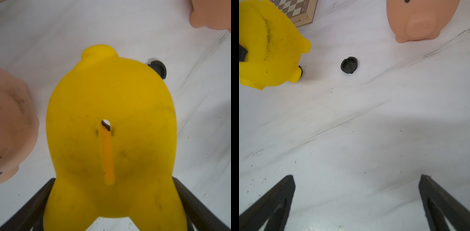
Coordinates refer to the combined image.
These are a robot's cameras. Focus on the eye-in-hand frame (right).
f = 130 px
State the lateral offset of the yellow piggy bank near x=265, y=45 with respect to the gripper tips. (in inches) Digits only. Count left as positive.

+4.6

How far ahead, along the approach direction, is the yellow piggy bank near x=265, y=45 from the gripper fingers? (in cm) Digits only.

11.7

